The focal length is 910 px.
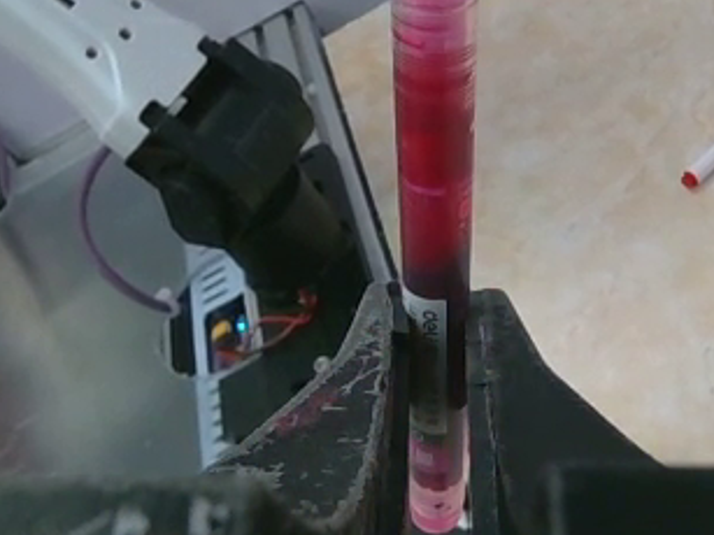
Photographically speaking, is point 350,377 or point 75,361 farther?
point 75,361

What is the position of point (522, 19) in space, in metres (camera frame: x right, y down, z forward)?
(0.116, -0.175, 0.623)

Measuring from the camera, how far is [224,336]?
0.562 meters

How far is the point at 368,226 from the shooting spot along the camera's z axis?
565mm

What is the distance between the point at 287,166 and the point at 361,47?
0.244 meters

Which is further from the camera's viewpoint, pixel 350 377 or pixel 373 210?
pixel 373 210

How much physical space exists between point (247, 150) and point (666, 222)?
0.710 feet

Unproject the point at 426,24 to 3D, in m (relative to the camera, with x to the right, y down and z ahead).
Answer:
(0.008, -0.027, 0.098)

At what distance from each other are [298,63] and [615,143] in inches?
12.02

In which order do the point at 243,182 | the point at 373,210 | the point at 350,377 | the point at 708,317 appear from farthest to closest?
the point at 373,210
the point at 243,182
the point at 708,317
the point at 350,377

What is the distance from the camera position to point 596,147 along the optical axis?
51.3 cm

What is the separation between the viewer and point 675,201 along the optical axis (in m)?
0.461

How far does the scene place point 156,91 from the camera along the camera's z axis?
17.44 inches

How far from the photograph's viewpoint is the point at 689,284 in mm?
428

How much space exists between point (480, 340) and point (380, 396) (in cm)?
2.3

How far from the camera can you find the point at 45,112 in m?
0.808

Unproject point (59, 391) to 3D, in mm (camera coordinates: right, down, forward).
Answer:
(-184, 76, 607)

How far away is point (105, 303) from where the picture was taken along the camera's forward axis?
642 mm

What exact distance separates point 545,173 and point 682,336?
0.144 meters

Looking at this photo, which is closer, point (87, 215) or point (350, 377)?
point (350, 377)

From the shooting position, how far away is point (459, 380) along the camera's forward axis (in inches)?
5.32

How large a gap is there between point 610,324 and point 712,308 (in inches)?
1.97

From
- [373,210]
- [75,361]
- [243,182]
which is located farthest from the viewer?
[75,361]
